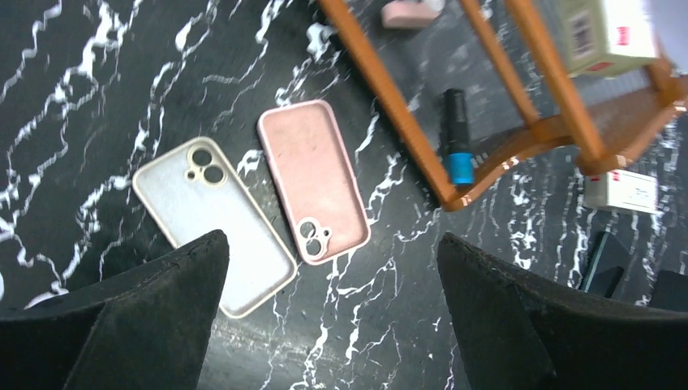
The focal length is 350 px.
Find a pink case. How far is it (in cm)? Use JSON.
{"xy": [299, 134], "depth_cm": 33.9}
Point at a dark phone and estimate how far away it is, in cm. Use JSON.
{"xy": [610, 256], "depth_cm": 49.8}
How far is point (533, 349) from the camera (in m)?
0.08
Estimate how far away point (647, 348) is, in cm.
5.0
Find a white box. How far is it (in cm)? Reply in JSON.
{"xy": [610, 41], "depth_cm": 23.7}
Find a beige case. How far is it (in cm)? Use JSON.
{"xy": [194, 206], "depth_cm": 30.2}
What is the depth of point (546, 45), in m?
0.25
